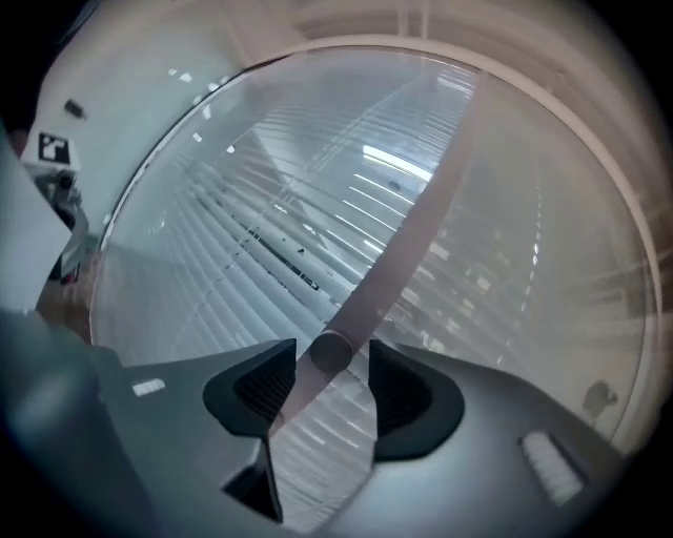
Out of the spot at [464, 157] and the small round knob at [330, 350], which is closer in? The small round knob at [330, 350] is closest.
Guess how far the spot at [219, 309] is from the lens. Roughly 6.5 inches.
Which is closer to the camera if you compare the spot at [247, 294] and the spot at [361, 337]? I'd say the spot at [361, 337].
I'd like to know the distance between the spot at [338, 319] and the spot at [464, 157]. 8.8 inches
